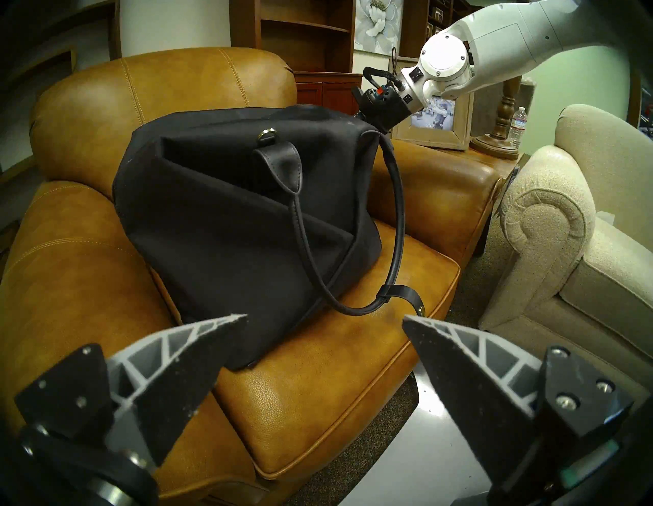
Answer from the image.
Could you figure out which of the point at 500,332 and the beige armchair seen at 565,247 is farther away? point at 500,332
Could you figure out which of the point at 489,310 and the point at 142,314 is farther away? point at 489,310
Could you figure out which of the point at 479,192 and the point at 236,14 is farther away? point at 236,14
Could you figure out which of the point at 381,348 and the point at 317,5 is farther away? point at 317,5
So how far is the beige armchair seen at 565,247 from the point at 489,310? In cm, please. 35.2
